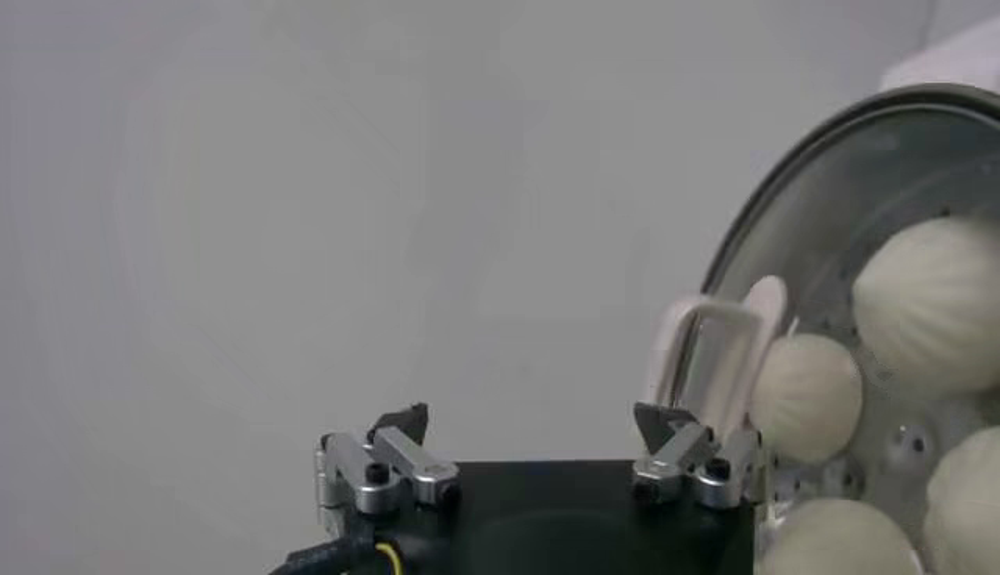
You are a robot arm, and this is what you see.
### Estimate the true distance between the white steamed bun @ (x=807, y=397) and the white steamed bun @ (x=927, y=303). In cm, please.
10.6 cm.

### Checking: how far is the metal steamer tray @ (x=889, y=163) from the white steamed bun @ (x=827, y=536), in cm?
18.3 cm.

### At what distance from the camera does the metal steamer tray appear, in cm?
24.6 cm.

